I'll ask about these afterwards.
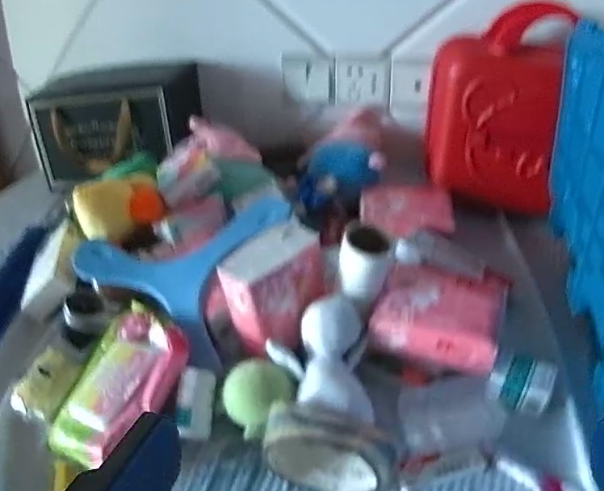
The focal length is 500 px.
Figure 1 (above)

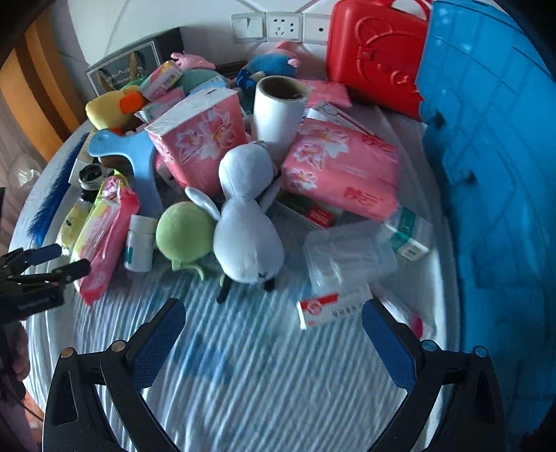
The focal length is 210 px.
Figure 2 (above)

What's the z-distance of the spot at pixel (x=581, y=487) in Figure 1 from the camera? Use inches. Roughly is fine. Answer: 13 inches
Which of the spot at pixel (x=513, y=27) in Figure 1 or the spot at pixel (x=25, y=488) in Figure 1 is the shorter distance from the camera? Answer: The spot at pixel (x=25, y=488) in Figure 1
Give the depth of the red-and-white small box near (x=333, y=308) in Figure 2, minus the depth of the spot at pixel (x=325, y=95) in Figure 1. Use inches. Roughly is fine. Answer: -15 inches
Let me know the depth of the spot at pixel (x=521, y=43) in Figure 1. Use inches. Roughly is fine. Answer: 20 inches
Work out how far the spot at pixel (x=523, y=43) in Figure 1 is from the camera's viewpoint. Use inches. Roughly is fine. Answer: 20 inches
